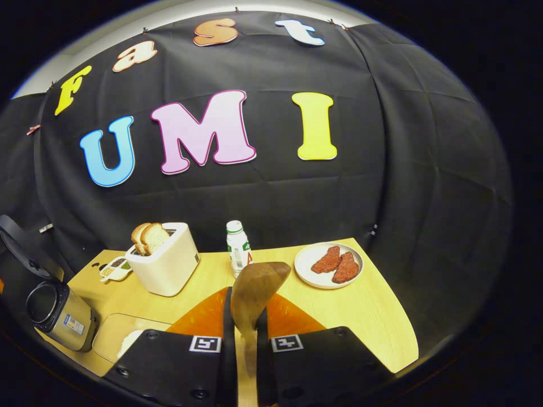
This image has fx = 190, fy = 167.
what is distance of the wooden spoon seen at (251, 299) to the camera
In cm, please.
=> 8.8 cm.
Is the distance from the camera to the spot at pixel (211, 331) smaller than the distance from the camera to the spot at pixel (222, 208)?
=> Yes.
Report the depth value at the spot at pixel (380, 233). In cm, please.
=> 82.2 cm.
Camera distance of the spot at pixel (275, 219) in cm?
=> 77.7 cm.
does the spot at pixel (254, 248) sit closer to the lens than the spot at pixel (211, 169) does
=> No.
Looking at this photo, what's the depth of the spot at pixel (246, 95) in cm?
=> 58.8 cm.
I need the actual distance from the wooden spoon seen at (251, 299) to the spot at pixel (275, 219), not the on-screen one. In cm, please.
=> 68.9 cm.
